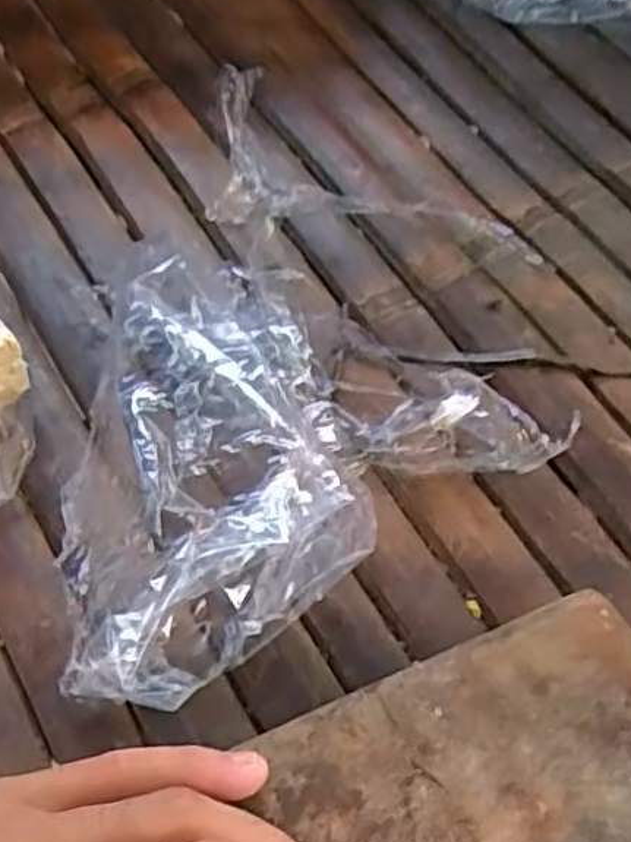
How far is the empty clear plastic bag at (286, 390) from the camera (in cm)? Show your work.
Edges: (230, 69), (226, 674)
True span ≈ 22.4 cm
Span in the image = sqrt((230 - 226)^2 + (674 - 69)^2) = 605 px
Focal length ≈ 910 px
Distance = focal length * true span / span in the image = 910 * 22.4 / 605 = 33.7 cm
